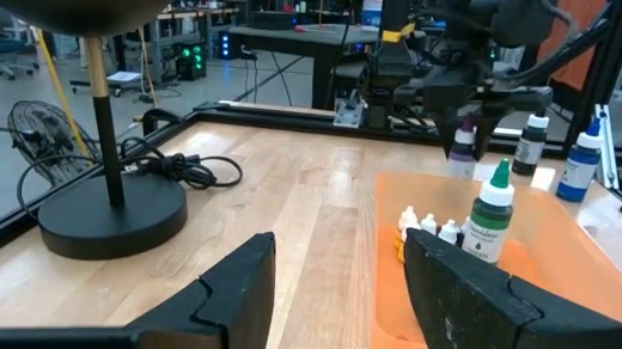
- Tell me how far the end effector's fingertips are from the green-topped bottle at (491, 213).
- From the fingertips, the distance to the green-topped bottle at (491, 213) comes to 253 mm.
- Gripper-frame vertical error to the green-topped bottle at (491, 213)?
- The up/down offset of the green-topped bottle at (491, 213) from the tool axis, in the gripper's own frame, is 84 mm down.
